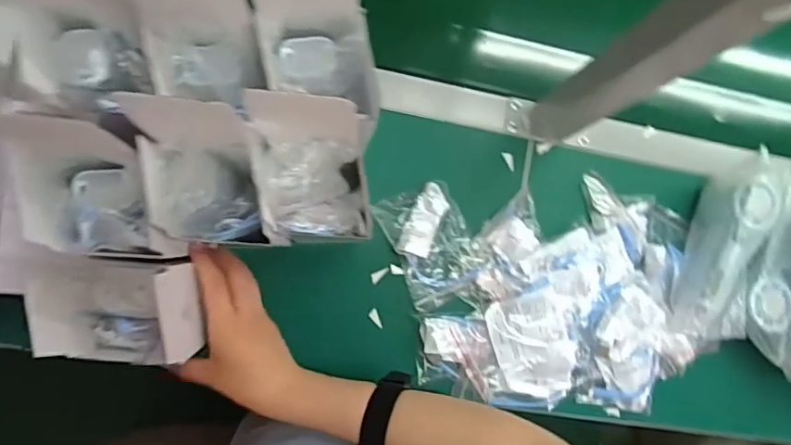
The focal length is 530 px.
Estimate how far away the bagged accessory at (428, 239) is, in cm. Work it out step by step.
Endpoints: (417, 192), (465, 301)
True size ≈ 12.7 cm
Size in the image = √((465 - 417)² + (301 - 192)²) = 119 px
Distance = focal length · true size / size in the image = 530 · 12.7 / 119 = 56.6 cm
